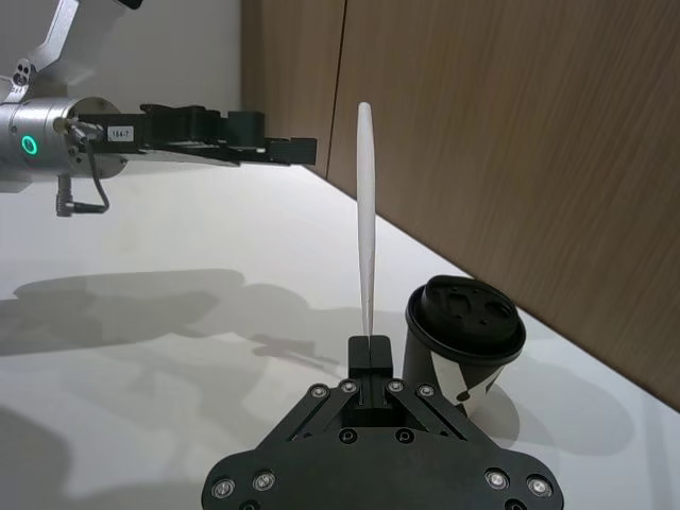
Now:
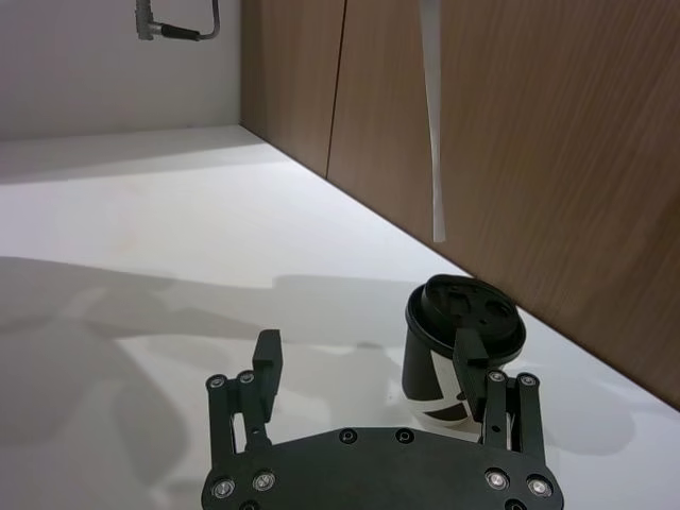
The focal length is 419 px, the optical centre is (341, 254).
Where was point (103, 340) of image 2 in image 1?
[104, 340]
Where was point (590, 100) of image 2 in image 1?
[590, 101]
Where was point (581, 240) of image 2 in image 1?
[581, 241]
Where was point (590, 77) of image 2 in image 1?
[590, 78]
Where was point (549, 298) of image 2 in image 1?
[549, 298]
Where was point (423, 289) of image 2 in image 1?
[423, 290]
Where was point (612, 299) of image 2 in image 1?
[612, 300]
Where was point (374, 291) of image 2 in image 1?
[374, 292]
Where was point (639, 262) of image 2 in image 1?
[638, 264]
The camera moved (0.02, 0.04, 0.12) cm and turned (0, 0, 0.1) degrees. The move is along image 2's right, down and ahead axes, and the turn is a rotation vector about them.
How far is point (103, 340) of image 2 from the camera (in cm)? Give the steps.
In image 1: (104, 340)
Lens distortion: small
Corrected for the turn = (104, 340) rotated by (0, 0, -0.1) degrees = (104, 340)
Parallax in x = 104 - 103 = 1 px, too small to triangulate
Depth ~ 37.4 cm
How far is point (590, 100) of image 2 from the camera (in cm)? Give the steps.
In image 1: (590, 101)
Lens distortion: small
Corrected for the turn = (590, 101) rotated by (0, 0, -0.1) degrees = (590, 101)
Parallax in y = 101 - 100 = 1 px, too small to triangulate
Depth ~ 37.9 cm
